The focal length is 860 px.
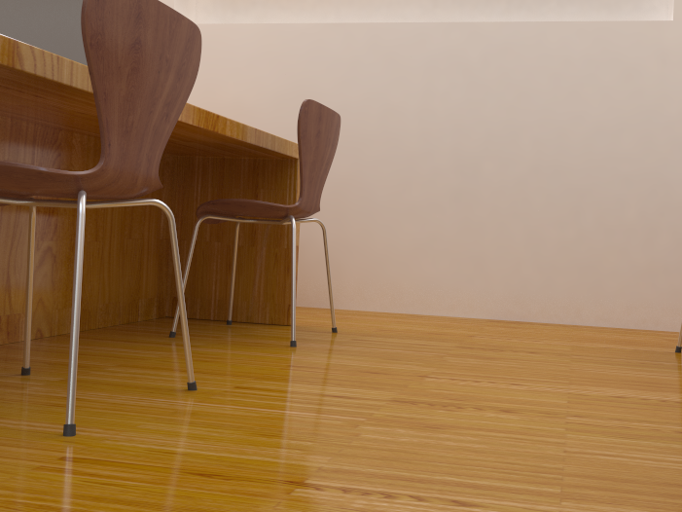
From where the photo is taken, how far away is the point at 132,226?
9.05ft

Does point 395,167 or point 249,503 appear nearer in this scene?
point 249,503

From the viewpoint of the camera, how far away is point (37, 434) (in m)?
1.28

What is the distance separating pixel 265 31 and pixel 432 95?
0.79 m

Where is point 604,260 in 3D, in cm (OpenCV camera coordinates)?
(104, 2, 335)

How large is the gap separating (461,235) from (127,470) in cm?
253

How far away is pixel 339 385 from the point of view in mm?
1784

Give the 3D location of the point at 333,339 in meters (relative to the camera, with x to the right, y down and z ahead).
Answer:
(-0.02, 0.25, 2.58)

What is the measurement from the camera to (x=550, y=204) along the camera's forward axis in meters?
3.40

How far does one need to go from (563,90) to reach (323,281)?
1262mm

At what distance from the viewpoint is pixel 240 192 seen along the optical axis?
2934 mm

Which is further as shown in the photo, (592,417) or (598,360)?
(598,360)

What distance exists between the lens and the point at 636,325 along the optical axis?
332 cm

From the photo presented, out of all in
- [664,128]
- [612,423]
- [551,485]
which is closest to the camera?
[551,485]

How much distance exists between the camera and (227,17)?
4000 millimetres

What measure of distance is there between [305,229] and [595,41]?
141 centimetres

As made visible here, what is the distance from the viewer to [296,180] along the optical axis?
288cm

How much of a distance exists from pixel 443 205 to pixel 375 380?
1.74 m

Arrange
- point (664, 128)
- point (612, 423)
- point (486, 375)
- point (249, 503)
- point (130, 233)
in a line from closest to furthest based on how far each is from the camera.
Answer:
point (249, 503) → point (612, 423) → point (486, 375) → point (130, 233) → point (664, 128)

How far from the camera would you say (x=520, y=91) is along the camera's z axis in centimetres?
343

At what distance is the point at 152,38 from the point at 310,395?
2.34ft

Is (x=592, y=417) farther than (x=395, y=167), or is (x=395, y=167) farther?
(x=395, y=167)

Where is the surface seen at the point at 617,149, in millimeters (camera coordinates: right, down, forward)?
(1087, -419, 3329)
